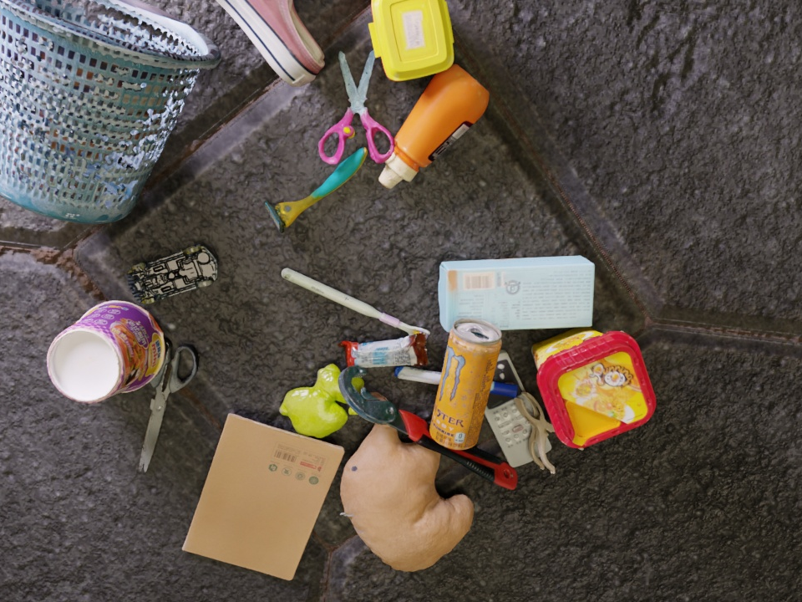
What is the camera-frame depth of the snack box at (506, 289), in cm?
88.8
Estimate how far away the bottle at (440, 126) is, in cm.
83.7
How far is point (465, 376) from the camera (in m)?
0.84
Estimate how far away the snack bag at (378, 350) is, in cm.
90.4
